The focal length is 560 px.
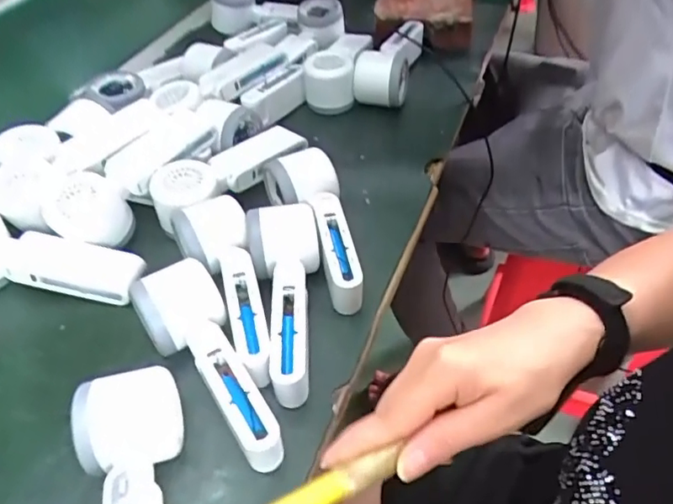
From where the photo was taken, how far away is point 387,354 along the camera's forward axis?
1.190m

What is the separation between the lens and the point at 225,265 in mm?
443

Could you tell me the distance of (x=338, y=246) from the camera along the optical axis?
17.69 inches

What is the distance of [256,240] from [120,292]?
0.121 m

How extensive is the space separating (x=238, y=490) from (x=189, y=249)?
0.192m

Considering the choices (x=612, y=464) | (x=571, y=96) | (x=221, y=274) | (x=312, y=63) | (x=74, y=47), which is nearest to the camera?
(x=612, y=464)

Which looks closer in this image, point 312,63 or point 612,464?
point 612,464

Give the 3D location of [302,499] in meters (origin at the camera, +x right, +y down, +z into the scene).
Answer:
(-0.016, 0.116, 0.262)

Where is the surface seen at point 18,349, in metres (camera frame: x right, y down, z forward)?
(-0.248, 0.076, 0.449)

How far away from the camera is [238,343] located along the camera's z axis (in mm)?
387

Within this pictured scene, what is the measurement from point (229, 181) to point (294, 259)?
0.131 m

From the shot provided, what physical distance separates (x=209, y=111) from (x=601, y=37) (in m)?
0.416

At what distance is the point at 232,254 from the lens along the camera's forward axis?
17.64 inches

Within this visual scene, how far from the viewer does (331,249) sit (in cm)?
44.5

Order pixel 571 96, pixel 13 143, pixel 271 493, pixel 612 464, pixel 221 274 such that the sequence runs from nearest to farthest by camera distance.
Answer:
1. pixel 612 464
2. pixel 271 493
3. pixel 221 274
4. pixel 13 143
5. pixel 571 96

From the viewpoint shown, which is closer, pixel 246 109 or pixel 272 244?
pixel 272 244

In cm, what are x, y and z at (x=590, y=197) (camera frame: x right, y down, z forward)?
(34.5, -7.4, 74.5)

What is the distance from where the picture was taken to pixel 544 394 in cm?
28.7

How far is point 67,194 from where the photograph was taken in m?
0.484

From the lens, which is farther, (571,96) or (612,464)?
(571,96)

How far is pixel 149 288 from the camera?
1.336ft

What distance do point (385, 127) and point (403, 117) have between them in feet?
0.078

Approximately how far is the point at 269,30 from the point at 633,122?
0.467 m
